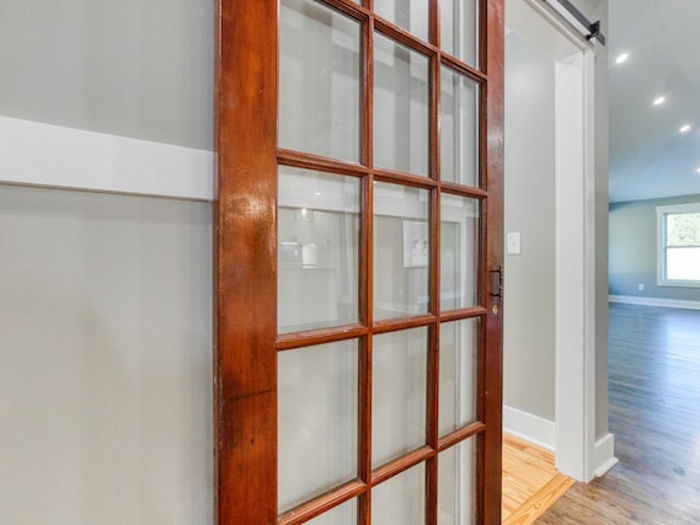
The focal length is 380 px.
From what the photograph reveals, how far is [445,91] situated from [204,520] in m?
1.19

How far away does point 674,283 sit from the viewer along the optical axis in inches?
293

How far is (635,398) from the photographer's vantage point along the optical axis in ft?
8.78

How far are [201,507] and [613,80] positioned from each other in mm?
5113

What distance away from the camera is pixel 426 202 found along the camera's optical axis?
102cm

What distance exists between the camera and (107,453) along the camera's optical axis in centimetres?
61

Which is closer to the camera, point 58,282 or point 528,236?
point 58,282

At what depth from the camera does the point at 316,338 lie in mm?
783

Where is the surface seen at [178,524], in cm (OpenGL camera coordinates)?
(-30, -46, -67)

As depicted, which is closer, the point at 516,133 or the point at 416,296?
the point at 416,296

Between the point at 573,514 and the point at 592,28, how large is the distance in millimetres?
2133

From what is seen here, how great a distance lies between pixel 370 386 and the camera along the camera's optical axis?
882mm

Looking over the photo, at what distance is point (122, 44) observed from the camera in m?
0.63

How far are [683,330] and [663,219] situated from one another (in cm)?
348

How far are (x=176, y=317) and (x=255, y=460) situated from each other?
295mm

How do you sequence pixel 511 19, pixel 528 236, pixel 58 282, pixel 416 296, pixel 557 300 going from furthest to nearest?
pixel 528 236, pixel 557 300, pixel 511 19, pixel 416 296, pixel 58 282

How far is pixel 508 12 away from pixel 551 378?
1.79 m

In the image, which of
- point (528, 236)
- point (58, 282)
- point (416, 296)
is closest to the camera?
point (58, 282)

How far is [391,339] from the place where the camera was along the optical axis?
0.98 m

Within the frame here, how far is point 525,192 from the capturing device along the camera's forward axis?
2.16 metres

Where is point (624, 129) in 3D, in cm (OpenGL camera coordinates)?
(369, 179, -494)

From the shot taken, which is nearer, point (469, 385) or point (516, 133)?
point (469, 385)

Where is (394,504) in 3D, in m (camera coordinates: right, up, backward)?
(0.12, -0.64, -1.00)
